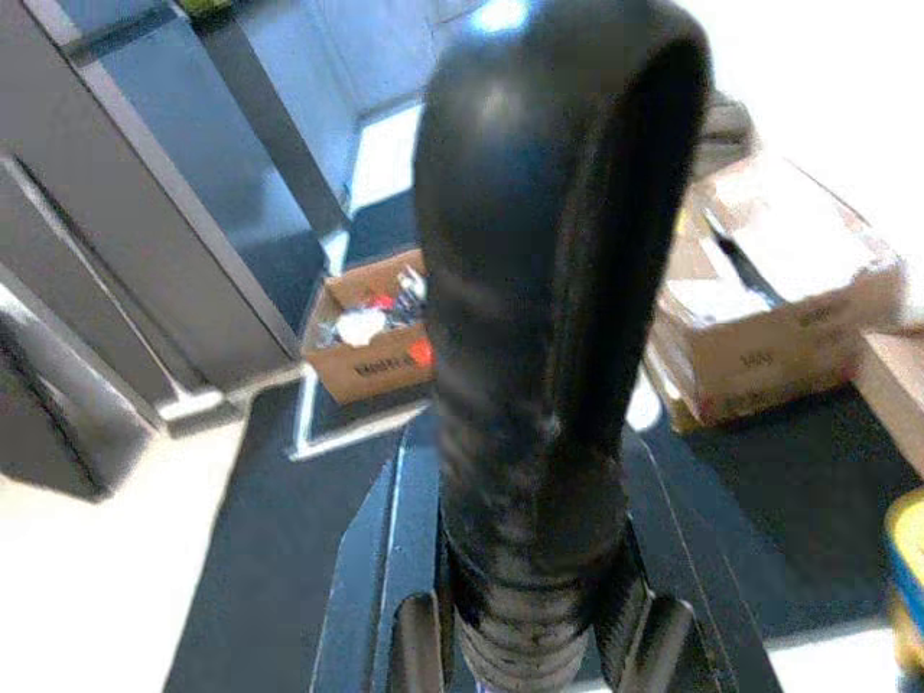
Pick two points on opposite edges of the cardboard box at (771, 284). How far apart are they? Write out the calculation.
Physical span ≈ 36.1 cm
Edge pixels: (687, 406), (832, 197)
Apparent span = √((832 − 687)² + (406 − 197)²) = 254 px
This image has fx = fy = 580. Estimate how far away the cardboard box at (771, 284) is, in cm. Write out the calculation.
Distance from the camera = focal length × physical span / apparent span = 580 × 36.1 / 254 = 82.4 cm
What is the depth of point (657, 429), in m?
1.001
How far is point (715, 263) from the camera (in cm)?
88.2
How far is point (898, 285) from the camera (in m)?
0.749
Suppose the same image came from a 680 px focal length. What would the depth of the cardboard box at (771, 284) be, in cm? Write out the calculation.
Distance from the camera = focal length × physical span / apparent span = 680 × 36.1 / 254 = 96.6 cm
